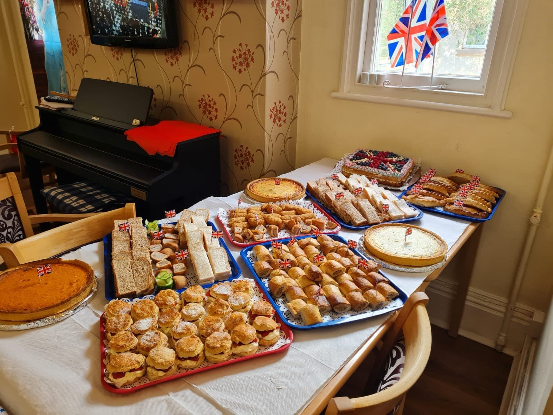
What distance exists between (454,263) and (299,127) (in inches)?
48.3

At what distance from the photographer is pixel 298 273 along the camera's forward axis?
3.72ft

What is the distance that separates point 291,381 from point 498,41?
1703 millimetres

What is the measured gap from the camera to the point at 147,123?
2.50 m

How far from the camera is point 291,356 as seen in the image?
87 centimetres

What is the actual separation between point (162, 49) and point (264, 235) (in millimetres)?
1861

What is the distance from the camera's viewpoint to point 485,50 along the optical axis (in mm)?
1771

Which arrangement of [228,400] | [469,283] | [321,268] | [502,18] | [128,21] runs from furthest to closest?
1. [128,21]
2. [469,283]
3. [502,18]
4. [321,268]
5. [228,400]

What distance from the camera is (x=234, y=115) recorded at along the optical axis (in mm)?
2385

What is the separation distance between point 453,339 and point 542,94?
132cm

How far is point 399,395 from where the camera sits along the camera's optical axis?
0.72m

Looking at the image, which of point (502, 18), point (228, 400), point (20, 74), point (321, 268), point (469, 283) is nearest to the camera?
point (228, 400)

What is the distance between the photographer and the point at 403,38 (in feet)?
6.43

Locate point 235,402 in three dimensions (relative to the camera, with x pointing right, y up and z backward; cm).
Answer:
(-8, -39, -75)

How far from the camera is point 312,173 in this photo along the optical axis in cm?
208

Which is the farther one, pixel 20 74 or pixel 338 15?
pixel 20 74

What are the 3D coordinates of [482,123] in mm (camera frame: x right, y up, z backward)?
(979, 396, -1798)

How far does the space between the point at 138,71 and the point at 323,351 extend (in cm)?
262

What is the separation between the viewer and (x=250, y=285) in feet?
3.45

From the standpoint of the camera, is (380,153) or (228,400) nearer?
(228,400)

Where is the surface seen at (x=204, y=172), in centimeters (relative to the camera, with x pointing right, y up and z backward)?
(-45, 22, -236)

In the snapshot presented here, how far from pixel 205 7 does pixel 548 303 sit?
95.7 inches
